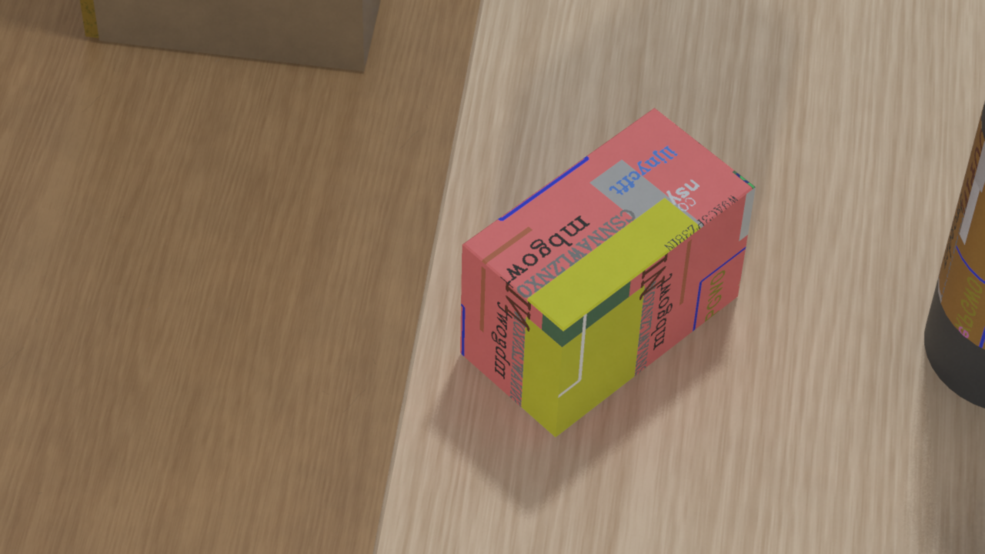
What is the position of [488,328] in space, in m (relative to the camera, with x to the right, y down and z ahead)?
(-0.002, 0.023, 1.101)

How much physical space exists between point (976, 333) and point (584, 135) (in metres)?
0.231

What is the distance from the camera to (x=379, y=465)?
218.1cm

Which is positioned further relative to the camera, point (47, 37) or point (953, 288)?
point (47, 37)

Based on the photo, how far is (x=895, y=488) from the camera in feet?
3.603

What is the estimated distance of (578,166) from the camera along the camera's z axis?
110.2 centimetres

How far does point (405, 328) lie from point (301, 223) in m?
0.158

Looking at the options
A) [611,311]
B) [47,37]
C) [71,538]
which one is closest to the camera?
[611,311]

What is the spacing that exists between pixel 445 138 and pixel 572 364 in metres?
1.353

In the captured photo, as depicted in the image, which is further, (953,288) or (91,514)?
(91,514)

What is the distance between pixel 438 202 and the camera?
2.365 metres

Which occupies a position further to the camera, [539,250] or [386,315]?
[386,315]

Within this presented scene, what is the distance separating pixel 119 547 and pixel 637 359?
1.090 metres

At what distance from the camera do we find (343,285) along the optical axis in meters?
2.301

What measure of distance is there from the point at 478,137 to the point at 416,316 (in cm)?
107.0

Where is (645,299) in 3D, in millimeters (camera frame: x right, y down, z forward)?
(66, 10, 1088)

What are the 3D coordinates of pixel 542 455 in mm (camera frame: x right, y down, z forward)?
(22, 79, 1105)

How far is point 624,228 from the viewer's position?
1081mm

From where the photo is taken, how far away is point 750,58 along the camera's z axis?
1.254m

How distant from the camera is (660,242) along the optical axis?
3.532ft

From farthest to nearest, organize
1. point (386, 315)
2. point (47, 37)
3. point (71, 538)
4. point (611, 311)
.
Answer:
point (47, 37), point (386, 315), point (71, 538), point (611, 311)

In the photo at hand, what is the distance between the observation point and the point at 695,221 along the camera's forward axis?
1084 mm

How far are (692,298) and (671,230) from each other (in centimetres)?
5.4
